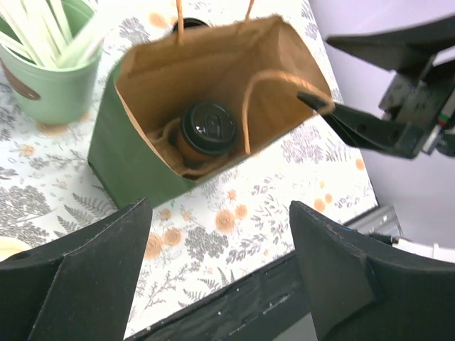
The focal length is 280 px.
the takeout coffee at column 207, row 131 left-right relation to gripper ... left
the takeout coffee at column 207, row 131 offset from the fingertips along pointing direction (centimetres) ... 21.9
